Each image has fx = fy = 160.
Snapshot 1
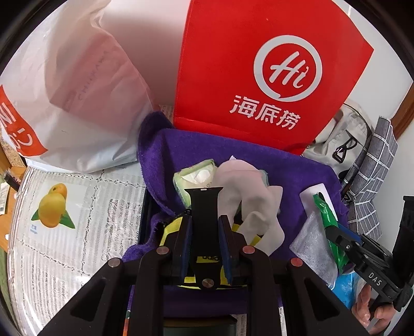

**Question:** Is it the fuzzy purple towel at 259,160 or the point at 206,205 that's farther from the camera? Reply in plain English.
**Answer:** Probably the fuzzy purple towel at 259,160.

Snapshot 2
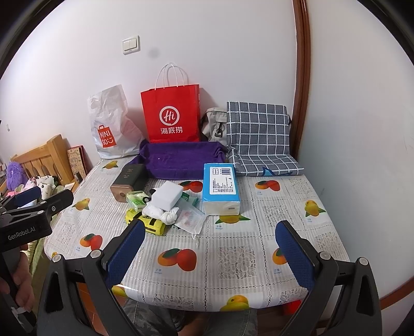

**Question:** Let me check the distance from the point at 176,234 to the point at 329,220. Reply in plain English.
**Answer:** ~420 mm

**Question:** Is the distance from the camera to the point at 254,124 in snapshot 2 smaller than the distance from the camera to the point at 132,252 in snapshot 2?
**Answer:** Nope.

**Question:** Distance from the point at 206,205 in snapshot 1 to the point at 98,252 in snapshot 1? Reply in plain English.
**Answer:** I get 135 mm.

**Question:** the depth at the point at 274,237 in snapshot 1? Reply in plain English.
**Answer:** The camera is 116 mm from the point at 274,237 in snapshot 1.

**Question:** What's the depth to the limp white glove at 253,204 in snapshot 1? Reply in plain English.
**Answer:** Roughly 126 mm.

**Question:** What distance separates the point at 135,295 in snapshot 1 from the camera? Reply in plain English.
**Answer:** It's about 46 mm away.

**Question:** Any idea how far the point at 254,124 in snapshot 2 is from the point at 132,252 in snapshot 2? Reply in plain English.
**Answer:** Roughly 600 mm.

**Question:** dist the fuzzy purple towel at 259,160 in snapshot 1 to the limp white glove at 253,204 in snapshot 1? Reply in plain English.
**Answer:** Around 118 mm, point to point.

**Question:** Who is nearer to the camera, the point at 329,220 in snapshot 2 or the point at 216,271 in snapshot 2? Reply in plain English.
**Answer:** The point at 216,271 in snapshot 2 is nearer the lens.

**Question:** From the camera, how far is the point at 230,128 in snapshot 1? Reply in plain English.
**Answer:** Approximately 201 mm.

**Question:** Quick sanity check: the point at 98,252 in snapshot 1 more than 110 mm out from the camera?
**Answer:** Yep.

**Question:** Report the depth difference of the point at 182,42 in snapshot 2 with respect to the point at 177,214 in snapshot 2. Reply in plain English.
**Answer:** 147 mm behind.

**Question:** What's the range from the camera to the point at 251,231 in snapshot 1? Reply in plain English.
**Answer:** About 124 mm from the camera.

